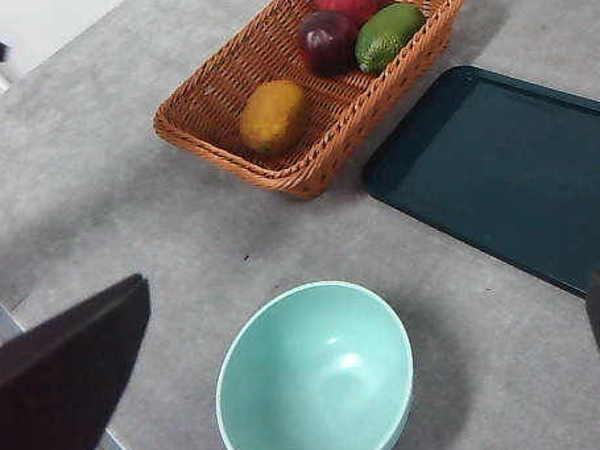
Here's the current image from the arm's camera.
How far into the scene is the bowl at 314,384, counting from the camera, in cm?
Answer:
39.3
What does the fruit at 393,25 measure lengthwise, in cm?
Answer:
7.4
